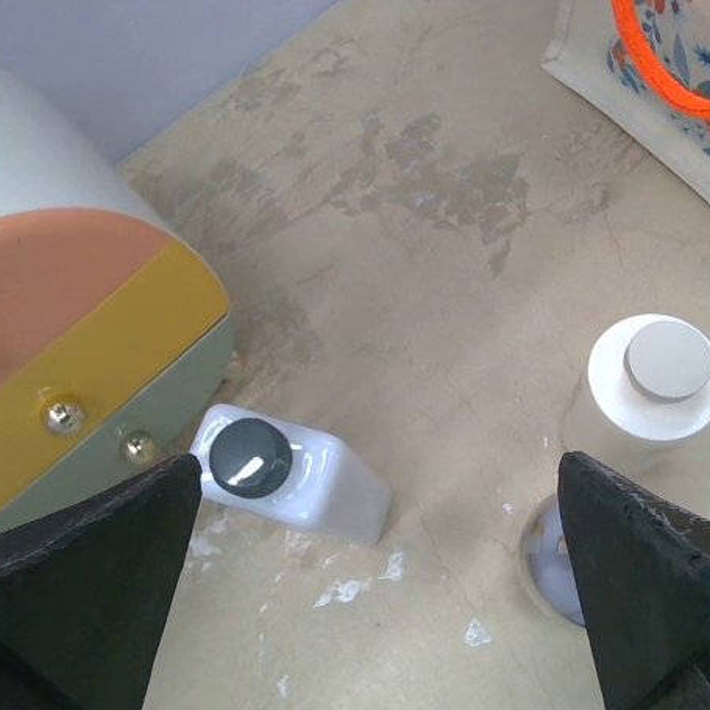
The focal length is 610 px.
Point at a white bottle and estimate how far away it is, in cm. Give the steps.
Pixel: (286, 472)
Endpoints: (276, 519), (307, 427)
Span in the image = √((307 - 276)² + (519 - 427)²) = 97 px
True span ≈ 4.4 cm
Depth = focal length × true span / span in the image = 610 × 4.4 / 97 = 27.7 cm
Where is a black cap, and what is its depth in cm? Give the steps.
Pixel: (252, 451)
Endpoints: (221, 487), (278, 430)
Span in the image = √((278 - 221)² + (487 - 430)²) = 81 px
True span ≈ 3.4 cm
Depth = focal length × true span / span in the image = 610 × 3.4 / 81 = 25.6 cm
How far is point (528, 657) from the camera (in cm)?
39.0
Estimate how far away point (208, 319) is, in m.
0.382
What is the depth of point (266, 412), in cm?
47.0
